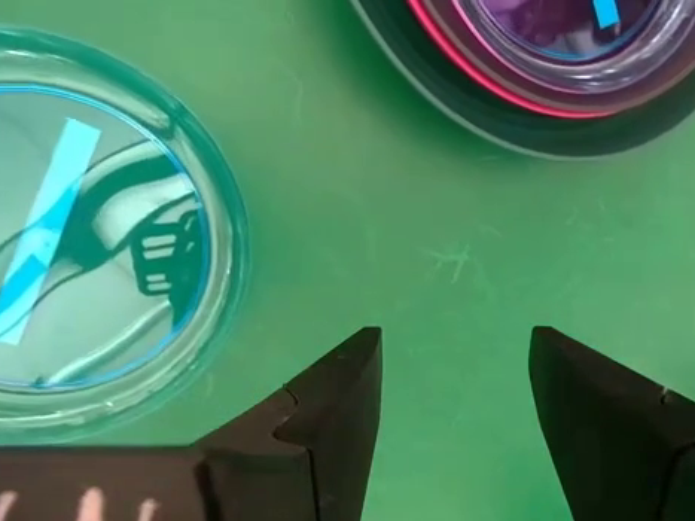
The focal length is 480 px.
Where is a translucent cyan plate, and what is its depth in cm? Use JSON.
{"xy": [90, 240], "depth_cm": 19.6}
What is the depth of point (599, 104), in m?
0.235
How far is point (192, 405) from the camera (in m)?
0.222
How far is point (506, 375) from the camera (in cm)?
27.8
